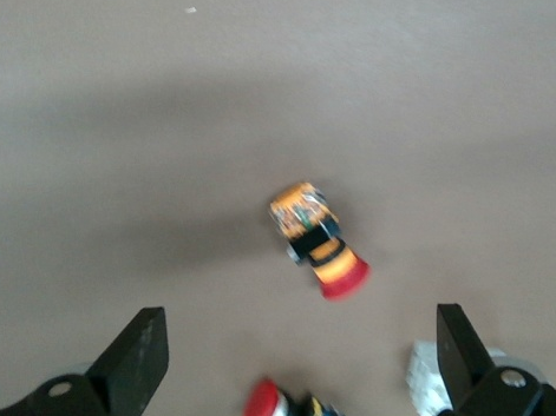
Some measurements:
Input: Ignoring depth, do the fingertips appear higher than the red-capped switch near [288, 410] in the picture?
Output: Yes.
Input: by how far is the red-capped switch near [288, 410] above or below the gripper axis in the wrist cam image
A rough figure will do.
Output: Moving 148 millimetres down aligns it.
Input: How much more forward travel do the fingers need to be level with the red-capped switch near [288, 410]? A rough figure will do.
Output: 146 millimetres.
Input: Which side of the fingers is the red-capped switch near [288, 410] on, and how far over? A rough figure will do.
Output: Best guess: 19 millimetres left.
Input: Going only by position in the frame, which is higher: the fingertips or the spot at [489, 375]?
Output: In the frame, the fingertips appear higher than the spot at [489, 375].
